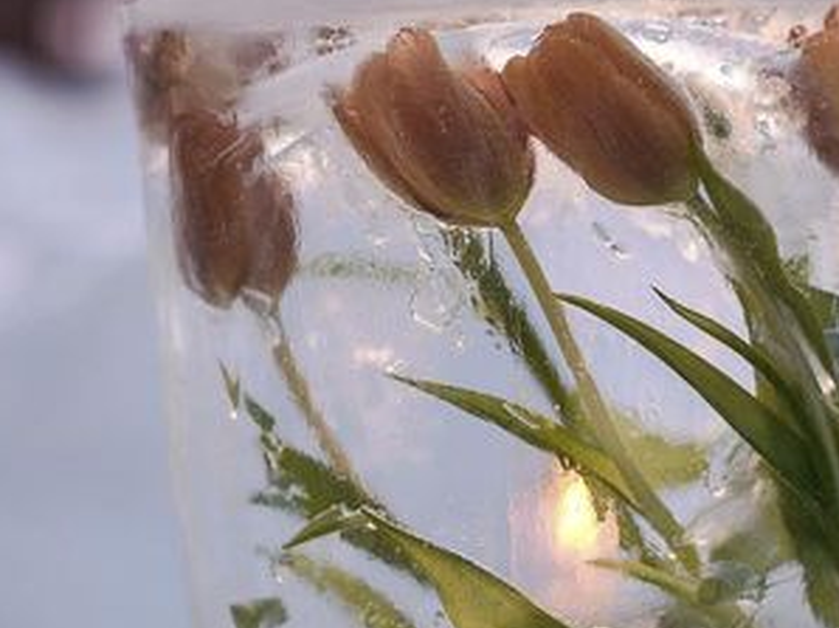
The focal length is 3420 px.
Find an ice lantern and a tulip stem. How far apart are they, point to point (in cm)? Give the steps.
Ice lantern: at (567, 322), depth ≈ 91.3 cm
Tulip stem: at (592, 395), depth ≈ 91.3 cm
Gap in the image plane ≈ 2.1 cm
Depth gap = 91.3 - 91.3 = 0.0 cm
Distance = √(gap in the image plane² + depth gap²) = √(2.1² + 0.0²) = 2.1 cm
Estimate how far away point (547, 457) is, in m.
0.914
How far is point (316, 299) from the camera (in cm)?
93.4
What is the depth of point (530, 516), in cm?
91.4
